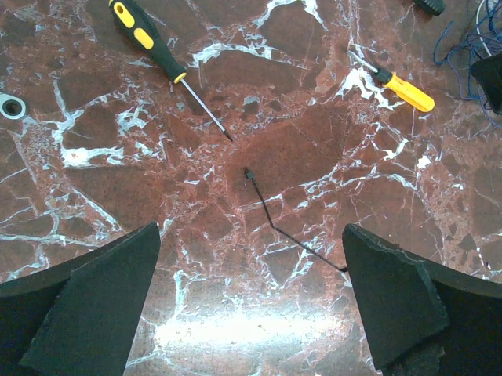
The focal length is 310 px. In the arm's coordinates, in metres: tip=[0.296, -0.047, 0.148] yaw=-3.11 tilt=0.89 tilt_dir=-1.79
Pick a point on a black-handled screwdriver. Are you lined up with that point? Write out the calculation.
Black-handled screwdriver: at (135, 21)
Where the gripper would land if it went straight down: (197, 203)
Gap right in the image ≈ -0.055 m
Gap up in the image ≈ 0.159 m
Image right, in the arm's axes = (cos(yaw), sin(yaw)) = (cos(-3.11), sin(-3.11)) = (-1.000, -0.032)
Image up, in the arm's axes = (-sin(yaw), cos(yaw)) = (0.032, -1.000)
Move = gap right · image right + gap up · image up = -0.055 · (-1.000, -0.032) + 0.159 · (0.032, -1.000) = (0.060, -0.157) m
Target = tip + move = (0.296, -0.047) + (0.060, -0.157) = (0.356, -0.204) m
Length of the move = √(0.060² + (-0.157)²) = 0.168 m
Lined up (within 0.02 m)? 0.168 ≥ 0.02, so no
